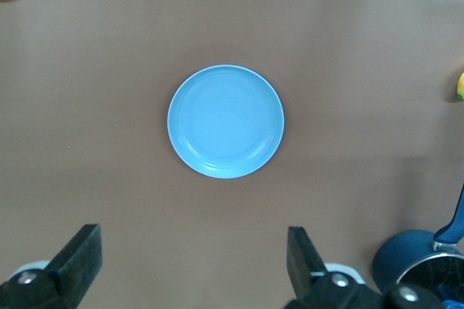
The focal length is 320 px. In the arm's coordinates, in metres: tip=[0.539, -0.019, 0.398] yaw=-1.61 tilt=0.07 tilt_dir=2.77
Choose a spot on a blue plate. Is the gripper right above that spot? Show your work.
Blue plate: at (226, 111)
Where the gripper would land: (214, 111)
Offset right in the image ≈ 0.020 m
Offset up in the image ≈ 0.001 m
Image right, in the arm's axes = (cos(yaw), sin(yaw)) = (cos(-1.61), sin(-1.61)) = (-0.039, -0.999)
Image up, in the arm's axes = (-sin(yaw), cos(yaw)) = (0.999, -0.039)
Move = offset right * image right + offset up * image up = 0.020 * (-0.039, -0.999) + 0.001 * (0.999, -0.039) = (0.000, -0.020) m
Target = tip + move = (0.539, -0.019) + (0.000, -0.020) = (0.539, -0.039) m
Distance to move = sqrt(0.000^2 + (-0.020)^2) = 0.02000 m
Lined up (within 0.02 m)? 0.02000 >= 0.02, so no
